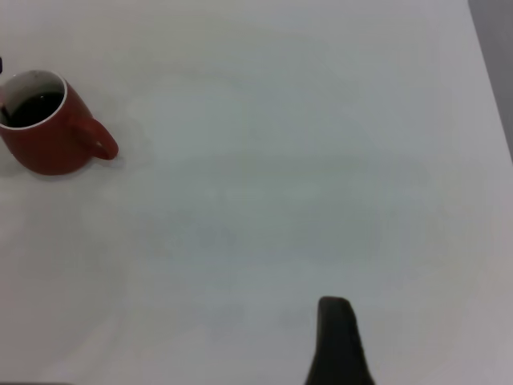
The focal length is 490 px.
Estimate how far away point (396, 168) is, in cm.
56.3
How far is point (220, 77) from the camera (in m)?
0.636
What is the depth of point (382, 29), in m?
0.672
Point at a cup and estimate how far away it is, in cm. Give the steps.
Location: (41, 148)
Edge pixels: (15, 156), (82, 101)
Span in pixels = √((82 − 15)² + (156 − 101)²) = 87 px
Actual span ≈ 9.7 cm
Depth = focal length × actual span / span in pixels = 490 × 9.7 / 87 = 54.6 cm
